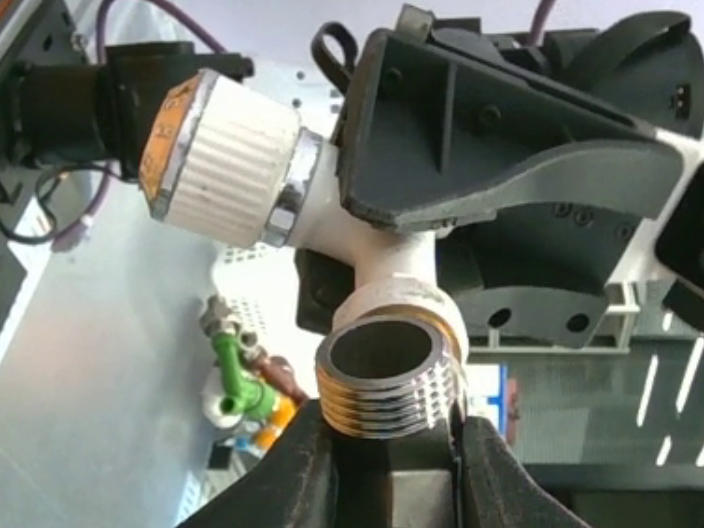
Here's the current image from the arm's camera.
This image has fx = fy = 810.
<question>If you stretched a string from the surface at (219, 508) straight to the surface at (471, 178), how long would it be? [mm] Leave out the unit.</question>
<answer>128</answer>
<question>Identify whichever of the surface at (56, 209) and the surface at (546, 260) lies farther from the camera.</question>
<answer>surface at (56, 209)</answer>
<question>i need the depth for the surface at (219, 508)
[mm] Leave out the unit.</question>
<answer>91</answer>
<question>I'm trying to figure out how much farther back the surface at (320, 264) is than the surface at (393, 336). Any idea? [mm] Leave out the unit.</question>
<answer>67</answer>
